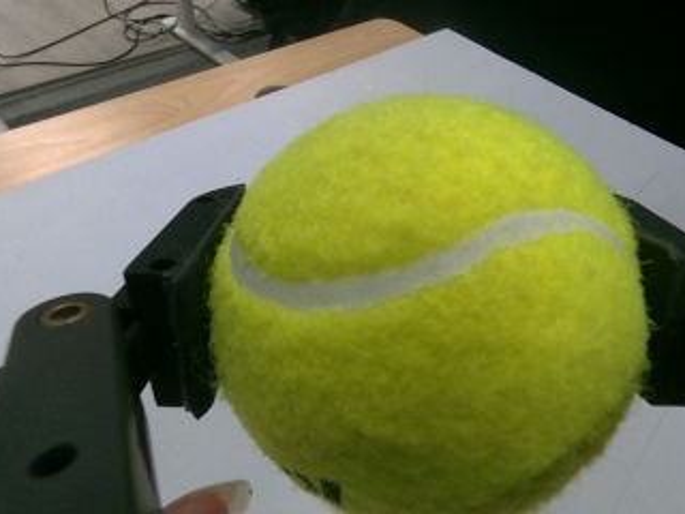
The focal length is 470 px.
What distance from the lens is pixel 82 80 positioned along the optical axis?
66.71 inches

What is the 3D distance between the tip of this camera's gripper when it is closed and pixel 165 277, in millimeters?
51

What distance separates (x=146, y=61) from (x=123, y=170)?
1721mm

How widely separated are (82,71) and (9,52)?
278 mm

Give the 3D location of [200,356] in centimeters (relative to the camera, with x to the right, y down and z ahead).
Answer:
(-2.5, 1.8, 8.5)

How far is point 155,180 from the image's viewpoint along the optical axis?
34.8cm

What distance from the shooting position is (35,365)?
2.56 inches

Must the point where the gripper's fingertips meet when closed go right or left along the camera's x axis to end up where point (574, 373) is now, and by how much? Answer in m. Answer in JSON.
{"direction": "right", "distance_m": 0.016}

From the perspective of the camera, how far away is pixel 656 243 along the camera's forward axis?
0.08 m

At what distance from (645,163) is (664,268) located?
0.42 metres

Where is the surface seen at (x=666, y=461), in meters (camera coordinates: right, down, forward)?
(0.173, 0.110, 0.234)

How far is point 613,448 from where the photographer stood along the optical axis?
237 millimetres

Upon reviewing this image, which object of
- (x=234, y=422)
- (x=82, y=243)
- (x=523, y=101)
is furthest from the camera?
(x=523, y=101)

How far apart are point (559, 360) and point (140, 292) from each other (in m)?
0.07

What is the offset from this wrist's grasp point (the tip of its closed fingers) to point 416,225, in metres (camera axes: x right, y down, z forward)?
(-0.004, 0.001, -0.050)

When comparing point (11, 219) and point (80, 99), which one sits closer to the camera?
point (11, 219)

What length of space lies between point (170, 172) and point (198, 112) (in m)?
0.12

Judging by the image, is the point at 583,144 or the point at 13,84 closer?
the point at 583,144

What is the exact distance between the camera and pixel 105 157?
1.184ft

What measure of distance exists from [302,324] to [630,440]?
25.8 centimetres

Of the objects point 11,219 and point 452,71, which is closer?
point 11,219

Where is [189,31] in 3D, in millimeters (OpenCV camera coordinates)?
(-609, -905, 1901)

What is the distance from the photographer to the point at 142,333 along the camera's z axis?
3.17 inches

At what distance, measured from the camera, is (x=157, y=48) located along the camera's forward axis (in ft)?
6.22

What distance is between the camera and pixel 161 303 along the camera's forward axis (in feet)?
0.26

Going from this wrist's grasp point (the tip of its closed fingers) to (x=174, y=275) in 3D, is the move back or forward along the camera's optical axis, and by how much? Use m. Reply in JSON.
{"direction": "back", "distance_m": 0.029}

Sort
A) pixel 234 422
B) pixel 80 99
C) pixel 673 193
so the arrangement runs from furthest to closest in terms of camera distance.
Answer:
pixel 80 99, pixel 673 193, pixel 234 422
